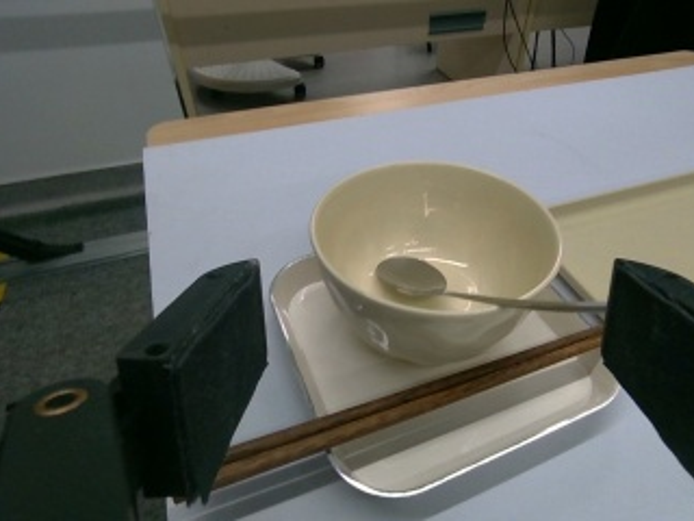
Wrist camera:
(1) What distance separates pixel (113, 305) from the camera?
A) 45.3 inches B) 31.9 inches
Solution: A
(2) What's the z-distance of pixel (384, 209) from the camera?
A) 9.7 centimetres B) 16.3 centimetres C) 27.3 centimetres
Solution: C
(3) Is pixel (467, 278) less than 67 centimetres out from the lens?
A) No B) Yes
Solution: B
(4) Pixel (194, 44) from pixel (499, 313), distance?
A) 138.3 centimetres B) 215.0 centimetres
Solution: A
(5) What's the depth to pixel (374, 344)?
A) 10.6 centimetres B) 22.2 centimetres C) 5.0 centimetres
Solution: B
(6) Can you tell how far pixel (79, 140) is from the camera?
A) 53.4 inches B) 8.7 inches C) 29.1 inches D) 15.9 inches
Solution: A
